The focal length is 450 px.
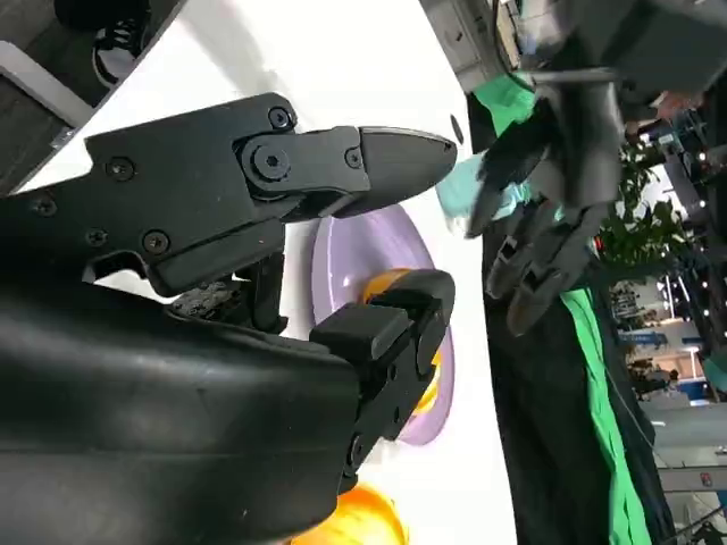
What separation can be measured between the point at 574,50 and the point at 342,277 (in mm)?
196

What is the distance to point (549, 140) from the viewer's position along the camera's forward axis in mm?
204

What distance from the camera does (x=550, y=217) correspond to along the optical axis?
0.704 ft

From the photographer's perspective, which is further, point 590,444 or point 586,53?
point 590,444

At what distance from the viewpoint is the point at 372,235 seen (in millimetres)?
368

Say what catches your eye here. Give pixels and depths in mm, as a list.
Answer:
- plate [364,243]: 353 mm

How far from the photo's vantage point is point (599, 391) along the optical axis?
2.967ft

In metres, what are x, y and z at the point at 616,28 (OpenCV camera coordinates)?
(0.093, -0.092, 0.162)

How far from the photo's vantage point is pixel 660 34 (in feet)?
0.53

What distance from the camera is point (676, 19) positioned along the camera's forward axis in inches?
6.15

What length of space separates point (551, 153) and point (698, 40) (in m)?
0.06

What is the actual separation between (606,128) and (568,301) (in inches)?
36.68

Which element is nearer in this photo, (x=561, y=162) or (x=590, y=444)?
(x=561, y=162)

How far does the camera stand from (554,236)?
21.3cm

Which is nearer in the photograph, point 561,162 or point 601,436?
point 561,162

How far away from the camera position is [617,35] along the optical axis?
16.3 cm

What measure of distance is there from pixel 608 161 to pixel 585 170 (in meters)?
0.01

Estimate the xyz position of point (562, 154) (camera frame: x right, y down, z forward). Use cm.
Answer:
(8.8, -5.4, 19.5)
